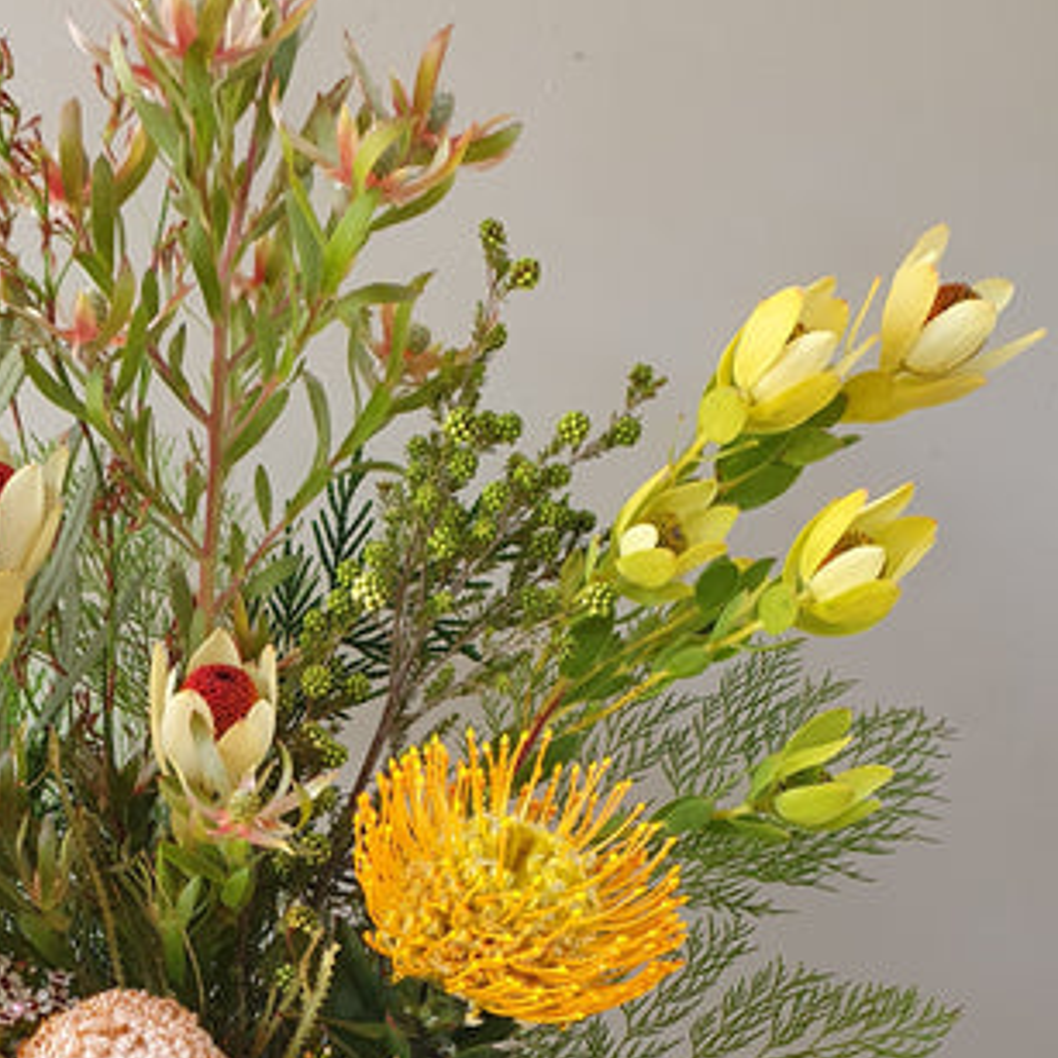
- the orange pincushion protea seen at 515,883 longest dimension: 10 cm
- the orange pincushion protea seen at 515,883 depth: 86 cm
